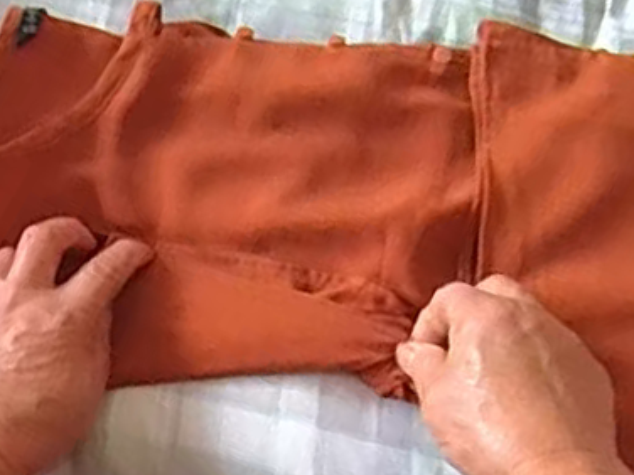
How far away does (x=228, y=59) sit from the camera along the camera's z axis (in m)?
0.547

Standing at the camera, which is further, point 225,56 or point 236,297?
point 225,56

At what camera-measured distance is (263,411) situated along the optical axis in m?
0.484

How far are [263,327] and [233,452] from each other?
0.198 feet

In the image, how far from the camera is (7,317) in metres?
0.460

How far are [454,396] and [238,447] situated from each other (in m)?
0.111

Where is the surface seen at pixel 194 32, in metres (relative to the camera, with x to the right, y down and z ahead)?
(-0.068, -0.114, 0.553)

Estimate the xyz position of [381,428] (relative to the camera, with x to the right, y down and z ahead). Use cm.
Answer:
(3.0, 9.1, 49.1)

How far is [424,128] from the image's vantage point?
0.541 meters

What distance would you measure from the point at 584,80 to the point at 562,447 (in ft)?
0.762

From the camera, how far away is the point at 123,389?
490mm

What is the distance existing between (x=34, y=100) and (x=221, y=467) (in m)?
0.217

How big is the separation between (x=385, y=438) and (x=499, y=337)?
3.60 inches

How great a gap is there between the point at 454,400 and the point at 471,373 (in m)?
0.013

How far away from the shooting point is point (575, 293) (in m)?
0.511

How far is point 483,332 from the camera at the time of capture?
1.416ft

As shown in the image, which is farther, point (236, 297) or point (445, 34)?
point (445, 34)

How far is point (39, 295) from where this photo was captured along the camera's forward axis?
470 mm

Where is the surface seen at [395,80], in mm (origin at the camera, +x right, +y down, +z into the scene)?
(42, -85, 549)

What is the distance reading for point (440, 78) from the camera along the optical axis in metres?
0.556
